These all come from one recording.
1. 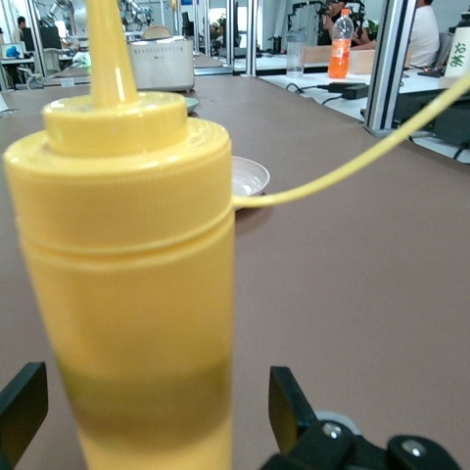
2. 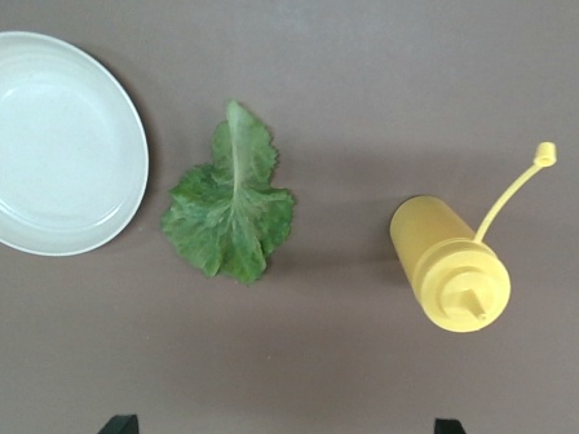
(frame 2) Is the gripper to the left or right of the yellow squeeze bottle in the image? left
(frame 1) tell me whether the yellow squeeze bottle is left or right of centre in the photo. left
